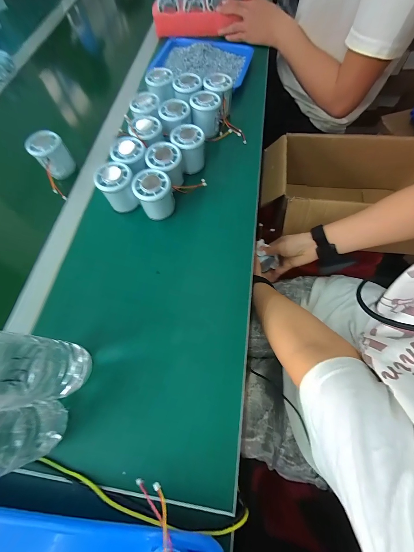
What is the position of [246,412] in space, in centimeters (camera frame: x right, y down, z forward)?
(6.9, 23.8, 38.8)

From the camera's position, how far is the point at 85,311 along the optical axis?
322mm

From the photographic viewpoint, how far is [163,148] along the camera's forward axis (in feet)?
1.167

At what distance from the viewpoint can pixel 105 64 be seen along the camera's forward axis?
119.1 centimetres

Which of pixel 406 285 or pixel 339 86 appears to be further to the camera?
pixel 339 86

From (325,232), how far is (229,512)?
0.421 metres

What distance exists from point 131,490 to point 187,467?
2.43 inches

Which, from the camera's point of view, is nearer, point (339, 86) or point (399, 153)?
point (339, 86)

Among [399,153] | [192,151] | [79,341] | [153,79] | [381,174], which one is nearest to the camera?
[79,341]

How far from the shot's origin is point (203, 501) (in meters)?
0.237

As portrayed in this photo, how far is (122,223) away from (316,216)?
410 mm

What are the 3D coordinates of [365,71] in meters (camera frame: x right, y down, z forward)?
(0.315, -0.407, 0.443)

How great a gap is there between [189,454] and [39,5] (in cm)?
175.0

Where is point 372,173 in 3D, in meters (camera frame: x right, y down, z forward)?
(0.470, -0.293, 0.635)

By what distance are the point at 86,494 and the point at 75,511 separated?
1.7 cm

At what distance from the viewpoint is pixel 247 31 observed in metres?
0.566

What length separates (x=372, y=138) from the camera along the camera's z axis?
1.805 ft

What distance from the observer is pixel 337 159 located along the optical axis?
2.027ft

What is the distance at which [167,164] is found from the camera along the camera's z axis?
0.352m

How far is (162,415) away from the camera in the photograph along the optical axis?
29.5 cm

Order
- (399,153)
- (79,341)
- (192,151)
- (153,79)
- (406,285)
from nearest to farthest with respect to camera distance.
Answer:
(406,285) → (79,341) → (192,151) → (153,79) → (399,153)

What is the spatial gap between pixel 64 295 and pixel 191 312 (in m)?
0.200
